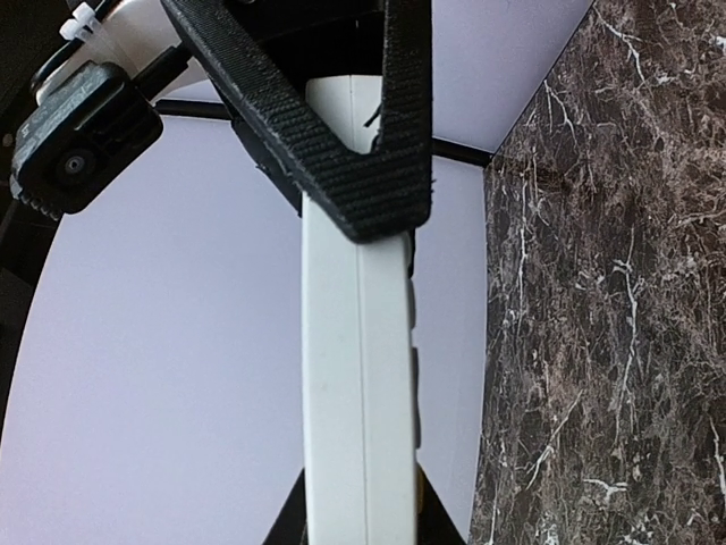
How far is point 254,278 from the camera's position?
72.9cm

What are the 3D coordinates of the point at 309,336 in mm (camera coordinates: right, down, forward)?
(-7, 10, 63)

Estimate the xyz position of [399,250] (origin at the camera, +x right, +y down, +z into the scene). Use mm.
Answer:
(8, -4, 66)

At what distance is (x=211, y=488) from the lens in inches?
22.76

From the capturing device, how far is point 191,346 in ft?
2.18

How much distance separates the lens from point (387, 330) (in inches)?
2.50

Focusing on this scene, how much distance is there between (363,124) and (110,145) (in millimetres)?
92

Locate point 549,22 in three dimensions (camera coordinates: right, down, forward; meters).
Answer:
(0.347, -0.445, 0.528)

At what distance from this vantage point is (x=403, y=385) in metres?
0.06

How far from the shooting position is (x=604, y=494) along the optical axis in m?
0.30

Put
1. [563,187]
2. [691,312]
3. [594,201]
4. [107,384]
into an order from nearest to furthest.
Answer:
[691,312], [594,201], [563,187], [107,384]

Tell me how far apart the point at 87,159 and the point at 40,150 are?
18mm

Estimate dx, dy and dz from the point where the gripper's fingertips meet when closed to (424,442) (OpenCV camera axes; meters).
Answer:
(0.125, 0.247, 0.554)

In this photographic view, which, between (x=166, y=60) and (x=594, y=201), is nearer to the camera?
(x=166, y=60)

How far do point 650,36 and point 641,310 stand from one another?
0.32 meters

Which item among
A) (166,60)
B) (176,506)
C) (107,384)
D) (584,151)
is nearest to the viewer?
(166,60)

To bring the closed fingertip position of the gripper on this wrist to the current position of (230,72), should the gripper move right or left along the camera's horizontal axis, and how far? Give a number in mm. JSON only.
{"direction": "left", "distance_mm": 26}

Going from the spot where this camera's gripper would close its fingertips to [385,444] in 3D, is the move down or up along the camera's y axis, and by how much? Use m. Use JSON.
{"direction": "up", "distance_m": 0.027}

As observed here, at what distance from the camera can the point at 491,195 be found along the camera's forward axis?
77.1 centimetres

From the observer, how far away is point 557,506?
1.203ft

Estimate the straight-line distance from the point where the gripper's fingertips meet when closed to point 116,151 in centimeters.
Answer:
12.9

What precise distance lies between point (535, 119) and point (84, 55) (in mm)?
682

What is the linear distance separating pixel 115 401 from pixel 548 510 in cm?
72.4

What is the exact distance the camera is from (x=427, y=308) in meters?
0.74

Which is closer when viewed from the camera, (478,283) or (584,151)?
(584,151)

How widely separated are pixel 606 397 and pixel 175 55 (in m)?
0.46
